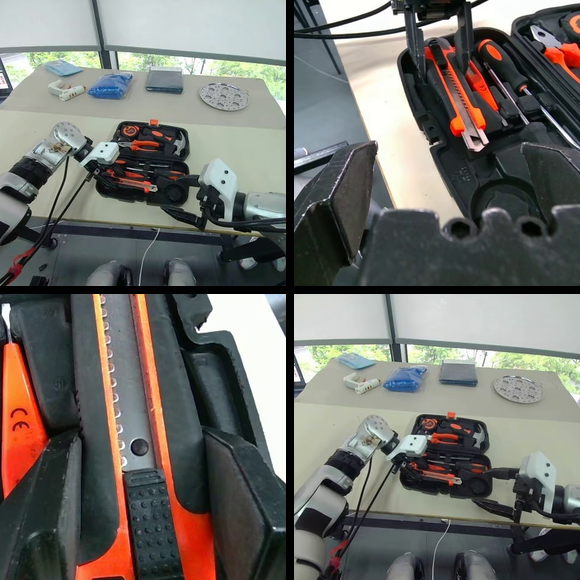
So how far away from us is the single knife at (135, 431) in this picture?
It's about 104 mm away.

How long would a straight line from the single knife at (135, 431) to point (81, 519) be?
It's about 32 mm.

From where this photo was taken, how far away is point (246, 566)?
That's 70 mm.

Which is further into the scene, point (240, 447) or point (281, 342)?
Point (281, 342), I'd say.

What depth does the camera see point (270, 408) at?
Point (270, 408) sits about 143 mm away.

